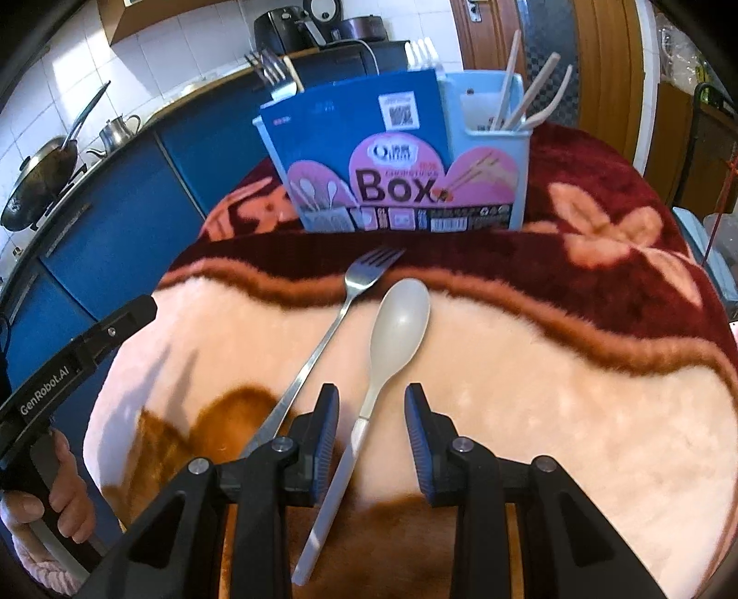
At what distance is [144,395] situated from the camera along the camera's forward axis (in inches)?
6.80

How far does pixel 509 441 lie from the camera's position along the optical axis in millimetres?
107

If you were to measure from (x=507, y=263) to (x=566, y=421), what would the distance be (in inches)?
4.08

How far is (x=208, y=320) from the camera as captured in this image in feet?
0.656

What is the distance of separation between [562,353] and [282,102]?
224 millimetres

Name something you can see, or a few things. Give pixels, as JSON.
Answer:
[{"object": "wok", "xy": [42, 180]}]

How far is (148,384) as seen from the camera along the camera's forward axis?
0.584 feet

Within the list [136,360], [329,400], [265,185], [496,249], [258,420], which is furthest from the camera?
[265,185]

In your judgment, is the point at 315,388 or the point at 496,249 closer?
the point at 315,388

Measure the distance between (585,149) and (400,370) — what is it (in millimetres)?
388

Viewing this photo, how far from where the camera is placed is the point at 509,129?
13.1 centimetres

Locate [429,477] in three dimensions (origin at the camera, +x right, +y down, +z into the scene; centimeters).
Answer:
(1.7, 4.6, 7.2)

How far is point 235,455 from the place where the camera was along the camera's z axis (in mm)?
132

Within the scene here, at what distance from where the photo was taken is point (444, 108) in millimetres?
122

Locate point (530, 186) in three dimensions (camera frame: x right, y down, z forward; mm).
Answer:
(151, -125, 213)

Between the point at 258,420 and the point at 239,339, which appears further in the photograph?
the point at 239,339

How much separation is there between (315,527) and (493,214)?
0.216 metres

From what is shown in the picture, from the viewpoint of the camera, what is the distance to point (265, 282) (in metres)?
0.206
